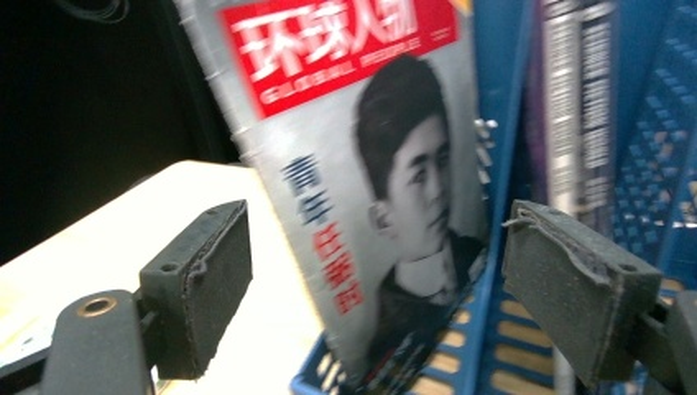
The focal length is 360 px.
How much distance lies between the magazine seen at <362, 165> and point <135, 167>, point to point? Tell me briefly.
164.8 centimetres
How far away does the magazine seen at <362, 165> sit from the point where this was shot? Tell me briefly.
Approximately 20.5 centimetres.
Point <364, 46> vs point <178, 351>: is the first one nearer the camera? Return a boolean.
false
From where the camera stands, is point <60, 229> or point <482, 157> closer? Tell me briefly.
Point <482, 157> is closest.
Work out which of point <135, 167> and point <421, 188> is closer to the camera. Tell me briefly.
I'd say point <421, 188>.
